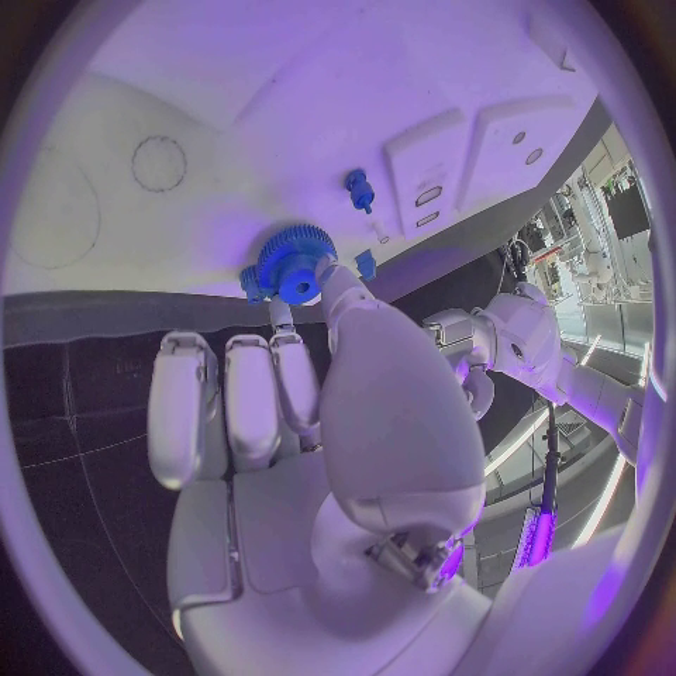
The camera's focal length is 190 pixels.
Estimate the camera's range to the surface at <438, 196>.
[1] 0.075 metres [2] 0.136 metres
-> 2
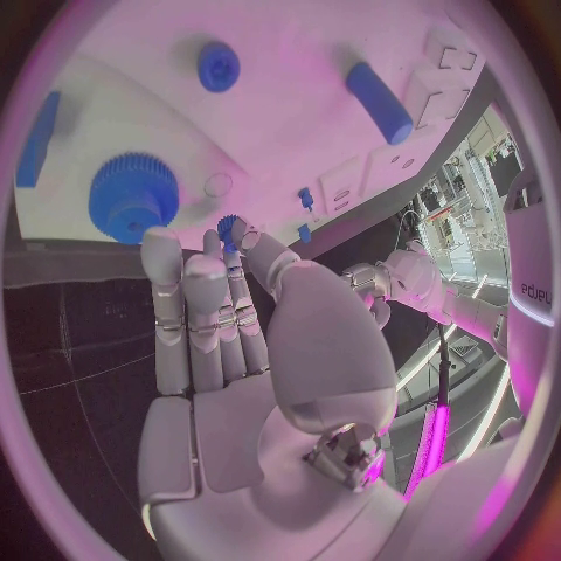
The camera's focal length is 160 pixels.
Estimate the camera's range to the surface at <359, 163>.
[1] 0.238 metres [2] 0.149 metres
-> 2
